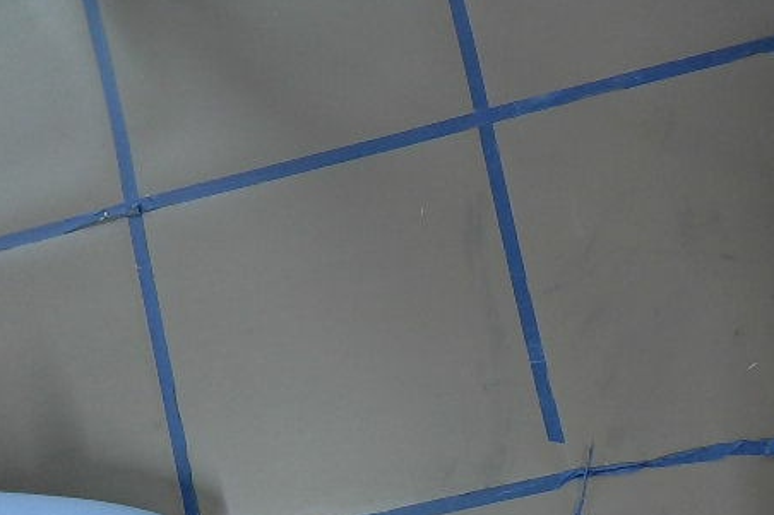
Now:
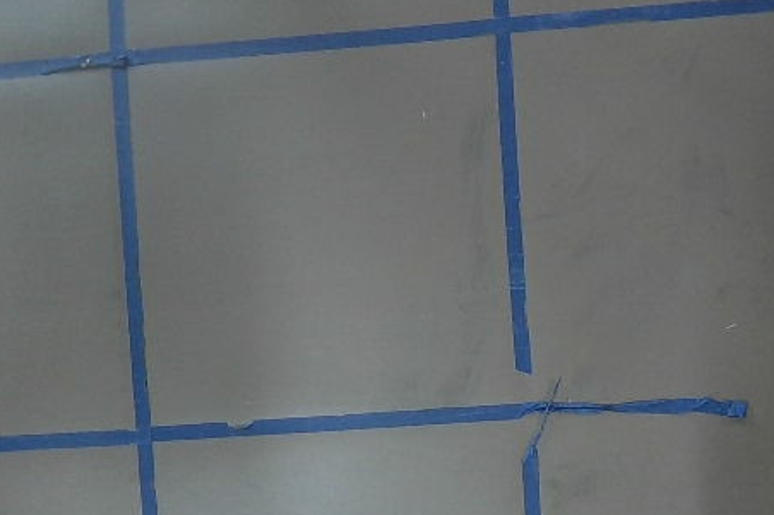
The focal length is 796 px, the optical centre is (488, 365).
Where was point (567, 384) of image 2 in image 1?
[601, 447]
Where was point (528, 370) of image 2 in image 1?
[560, 439]
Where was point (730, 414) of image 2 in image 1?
[767, 453]
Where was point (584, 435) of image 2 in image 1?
[626, 495]
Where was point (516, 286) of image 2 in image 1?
[536, 360]
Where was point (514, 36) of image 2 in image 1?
[496, 125]
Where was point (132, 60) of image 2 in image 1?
[146, 207]
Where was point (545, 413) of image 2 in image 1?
[584, 479]
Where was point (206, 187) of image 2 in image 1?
[228, 313]
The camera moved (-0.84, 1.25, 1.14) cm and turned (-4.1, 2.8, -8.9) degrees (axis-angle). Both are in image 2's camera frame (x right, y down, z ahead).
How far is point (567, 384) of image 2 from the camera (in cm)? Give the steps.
Same point in image 1: (601, 447)
Lens distortion: small
Corrected for the turn = (601, 447) rotated by (4.1, -2.8, 8.9) degrees = (552, 403)
Parallax in y = 403 - 384 = 19 px
Pixels from centre = 403 - 365 = 38 px
Depth = (focal length · move down - pixels from centre · move ahead) / parallax = (796 · 1.25 - 38 · 1.14) / 19 = (995 - 43.32) / 19 = 951.68 / 19 = 50.1 cm
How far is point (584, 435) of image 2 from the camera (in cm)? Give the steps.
Same point in image 1: (626, 495)
Lens distortion: small
Corrected for the turn = (626, 495) rotated by (4.1, -2.8, 8.9) degrees = (568, 453)
Parallax in y = 453 - 435 = 18 px
Pixels from centre = 453 - 365 = 88 px
Depth = (focal length · move down - pixels from centre · move ahead) / parallax = (796 · 1.25 - 88 · 1.14) / 18 = (995 - 100.32) / 18 = 894.68 / 18 = 49.7 cm
